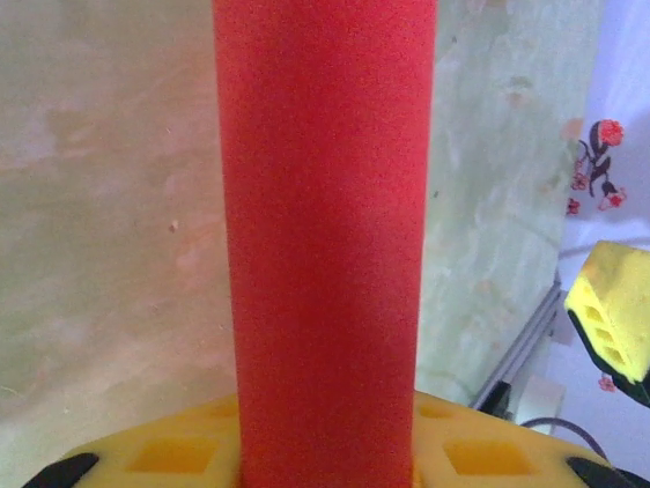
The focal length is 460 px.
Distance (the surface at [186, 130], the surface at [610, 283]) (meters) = 0.168
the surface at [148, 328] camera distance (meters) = 0.113
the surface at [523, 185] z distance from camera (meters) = 0.351
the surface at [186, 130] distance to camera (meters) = 0.108
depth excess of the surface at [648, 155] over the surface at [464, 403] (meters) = 0.133
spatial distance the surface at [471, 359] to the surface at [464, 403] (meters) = 0.040
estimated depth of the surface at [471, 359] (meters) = 0.341
